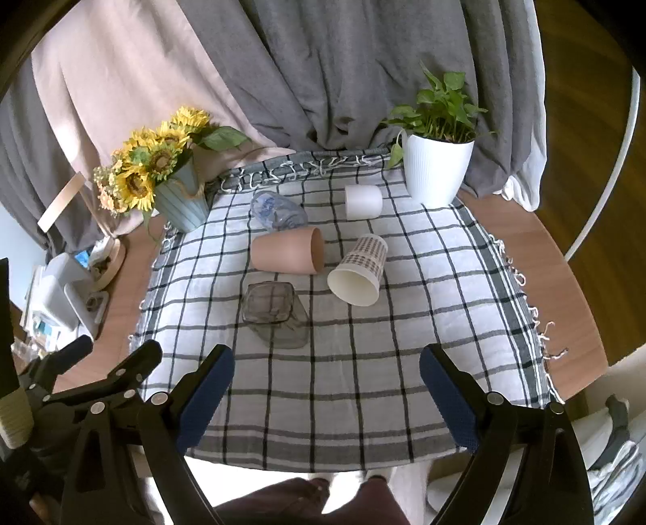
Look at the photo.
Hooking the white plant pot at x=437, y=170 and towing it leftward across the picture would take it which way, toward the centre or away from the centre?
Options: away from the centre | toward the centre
toward the centre
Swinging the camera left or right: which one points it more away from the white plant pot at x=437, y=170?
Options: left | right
left
